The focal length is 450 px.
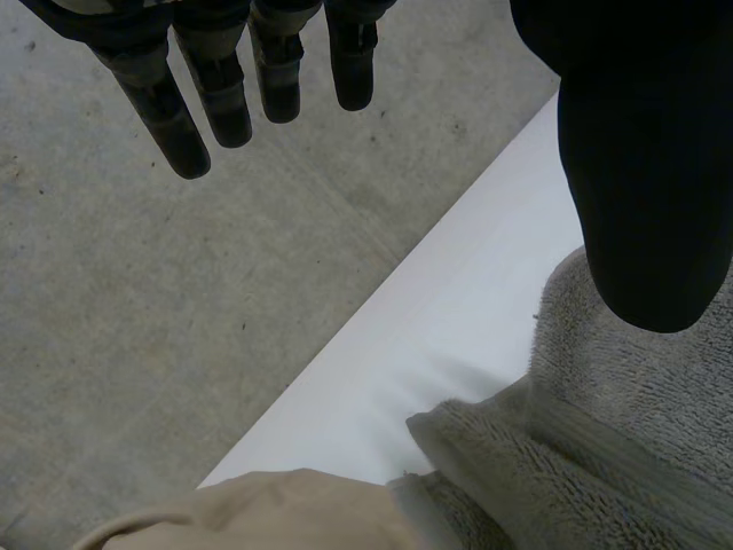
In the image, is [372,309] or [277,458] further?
[372,309]

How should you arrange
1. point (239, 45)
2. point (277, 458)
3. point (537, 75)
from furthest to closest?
point (537, 75), point (239, 45), point (277, 458)

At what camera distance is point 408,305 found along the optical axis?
0.52m

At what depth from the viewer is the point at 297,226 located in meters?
0.60

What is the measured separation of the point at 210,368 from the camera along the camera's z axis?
0.58 metres

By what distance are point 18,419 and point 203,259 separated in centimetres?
27.5

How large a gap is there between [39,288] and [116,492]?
265 millimetres

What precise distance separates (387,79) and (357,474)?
0.52 meters

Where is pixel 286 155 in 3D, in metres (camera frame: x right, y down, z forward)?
(-0.107, -0.163, 0.594)

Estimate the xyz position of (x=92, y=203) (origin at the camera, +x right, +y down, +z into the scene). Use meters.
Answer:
(-0.324, -0.089, 0.525)

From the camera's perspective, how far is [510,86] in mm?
697

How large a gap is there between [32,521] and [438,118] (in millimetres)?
734

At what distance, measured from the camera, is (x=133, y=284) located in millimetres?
544

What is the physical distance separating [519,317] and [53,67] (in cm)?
56.6

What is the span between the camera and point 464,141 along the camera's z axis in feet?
2.22

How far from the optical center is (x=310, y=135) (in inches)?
23.73

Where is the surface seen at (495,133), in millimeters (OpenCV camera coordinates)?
(197, -225, 693)

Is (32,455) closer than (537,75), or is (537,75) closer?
(32,455)

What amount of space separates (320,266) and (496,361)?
1.126ft

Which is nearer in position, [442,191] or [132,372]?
[132,372]

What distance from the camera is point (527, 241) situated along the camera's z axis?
16.59 inches

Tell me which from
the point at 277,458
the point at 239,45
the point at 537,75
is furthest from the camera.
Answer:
the point at 537,75

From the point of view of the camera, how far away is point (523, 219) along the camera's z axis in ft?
1.51
